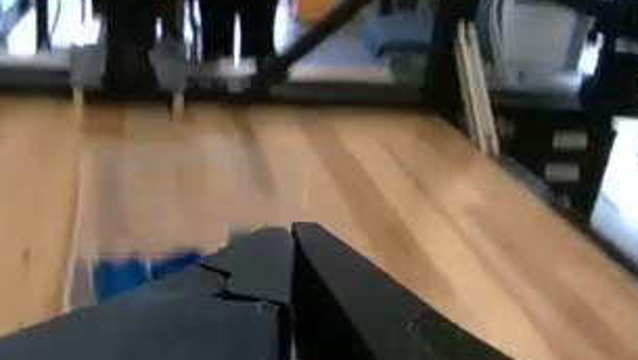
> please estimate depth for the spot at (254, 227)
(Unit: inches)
About 20 in.
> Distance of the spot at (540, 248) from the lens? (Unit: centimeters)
About 56 cm.
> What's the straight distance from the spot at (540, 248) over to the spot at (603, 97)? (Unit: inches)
About 17 in.
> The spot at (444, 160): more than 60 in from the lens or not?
No.
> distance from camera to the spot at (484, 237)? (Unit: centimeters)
About 56 cm.
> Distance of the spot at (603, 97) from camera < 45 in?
Yes.
